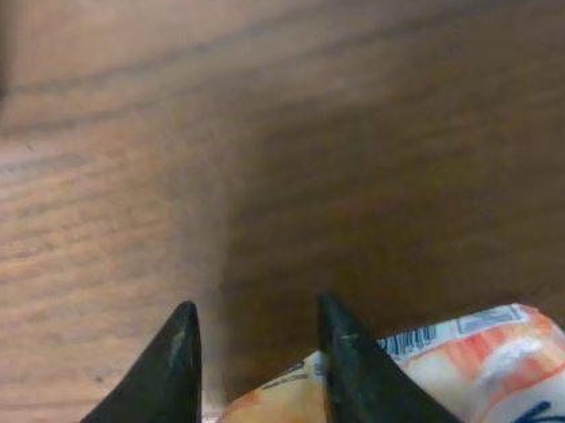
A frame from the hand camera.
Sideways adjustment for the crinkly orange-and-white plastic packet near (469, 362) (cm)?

Right by 4.7 cm

